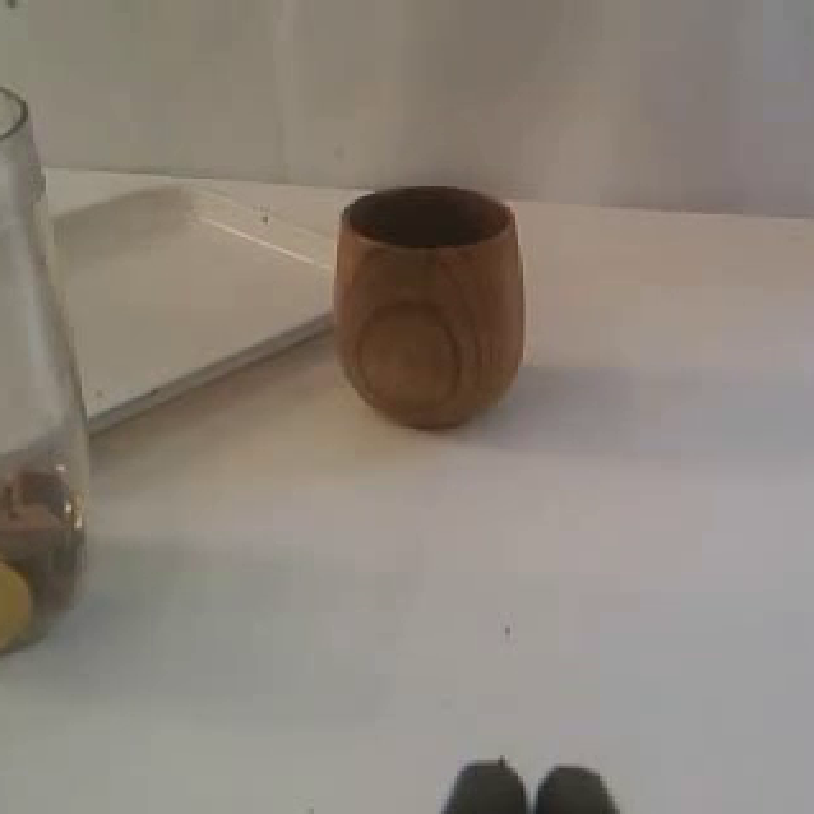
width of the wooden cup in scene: 73 mm
